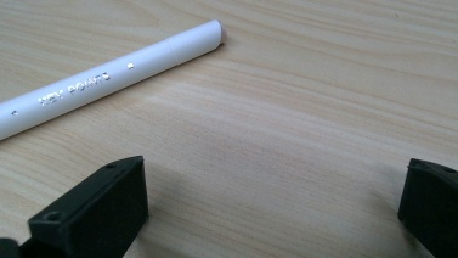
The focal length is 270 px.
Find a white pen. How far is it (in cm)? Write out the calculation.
Position in the image: (41, 105)
Edges: (98, 65), (109, 92)
Span in the image = sqrt((109 - 98)^2 + (92 - 65)^2) = 29 px
True span ≈ 1.2 cm
Distance from the camera = focal length * true span / span in the image = 270 * 1.2 / 29 = 11.2 cm
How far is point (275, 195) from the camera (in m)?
0.100
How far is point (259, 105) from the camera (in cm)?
11.9
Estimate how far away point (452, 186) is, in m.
0.064
